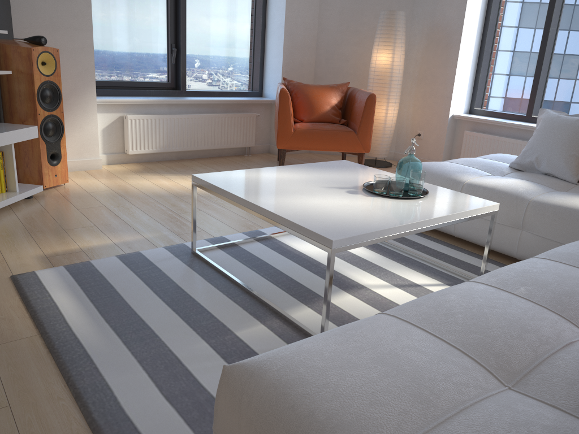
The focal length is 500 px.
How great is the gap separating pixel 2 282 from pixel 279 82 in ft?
11.3

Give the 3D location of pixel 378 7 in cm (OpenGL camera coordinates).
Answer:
(95, 223, -533)

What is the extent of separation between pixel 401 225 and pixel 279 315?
0.64 metres

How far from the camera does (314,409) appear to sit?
0.95 metres

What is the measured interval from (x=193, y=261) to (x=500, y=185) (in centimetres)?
180

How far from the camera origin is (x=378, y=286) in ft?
8.06

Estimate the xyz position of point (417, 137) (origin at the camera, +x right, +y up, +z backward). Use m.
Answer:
(1.39, 0.87, -5.47)

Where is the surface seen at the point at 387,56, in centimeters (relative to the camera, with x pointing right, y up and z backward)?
(97, 159, -497)

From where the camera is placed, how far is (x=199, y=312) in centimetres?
211

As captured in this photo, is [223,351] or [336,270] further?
[336,270]

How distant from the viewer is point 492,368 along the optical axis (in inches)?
44.9

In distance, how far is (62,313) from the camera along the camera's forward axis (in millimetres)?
2019

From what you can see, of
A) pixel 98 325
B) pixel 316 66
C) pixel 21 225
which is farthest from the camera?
pixel 316 66

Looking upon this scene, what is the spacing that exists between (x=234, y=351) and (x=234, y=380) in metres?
0.79

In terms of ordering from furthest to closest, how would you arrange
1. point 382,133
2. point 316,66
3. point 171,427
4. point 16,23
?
point 316,66
point 382,133
point 16,23
point 171,427

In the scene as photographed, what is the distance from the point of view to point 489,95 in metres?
5.23

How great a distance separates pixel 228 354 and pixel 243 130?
148 inches

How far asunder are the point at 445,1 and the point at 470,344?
182 inches

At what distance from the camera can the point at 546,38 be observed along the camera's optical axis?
15.0 ft

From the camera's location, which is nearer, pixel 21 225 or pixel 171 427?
pixel 171 427

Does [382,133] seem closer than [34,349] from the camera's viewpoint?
No

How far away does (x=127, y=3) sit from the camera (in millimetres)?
4651

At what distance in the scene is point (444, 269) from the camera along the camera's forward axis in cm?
271
